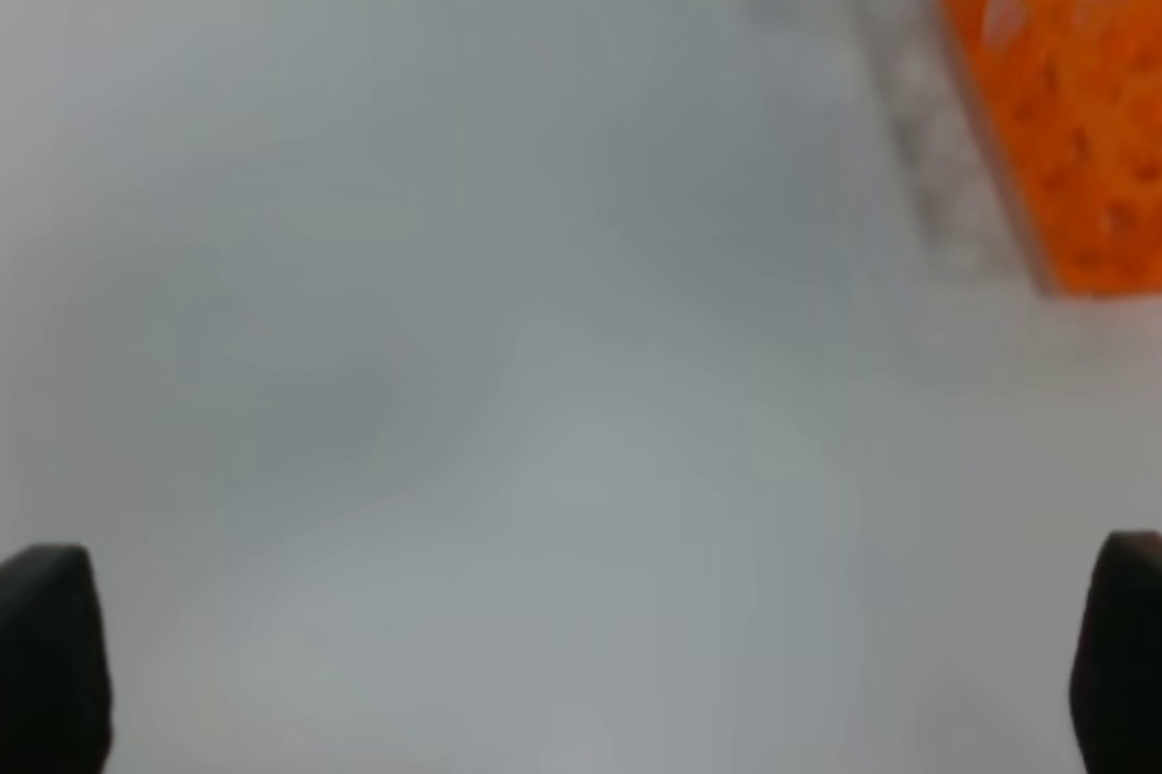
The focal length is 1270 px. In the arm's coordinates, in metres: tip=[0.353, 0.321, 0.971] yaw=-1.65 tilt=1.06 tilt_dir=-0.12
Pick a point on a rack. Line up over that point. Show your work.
Rack: at (1112, 119)
Going straight down, the gripper lands: below the image
Error right in the image ≈ 0.191 m
Error up in the image ≈ 0.258 m
Image right, in the arm's axes = (cos(yaw), sin(yaw)) = (cos(-1.65), sin(-1.65)) = (-0.079, -0.997)
Image up, in the arm's axes = (-sin(yaw), cos(yaw)) = (0.997, -0.079)
Move = error right × image right + error up × image up = 0.191 × (-0.079, -0.997) + 0.258 × (0.997, -0.079) = (0.242, -0.211) m
New position = tip + move = (0.353, 0.321) + (0.242, -0.211) = (0.595, 0.110) m
Distance to move = √(0.242² + (-0.211)²) = 0.321 m
Already lined up (within 0.02 m)? 0.321 ≥ 0.02, so no
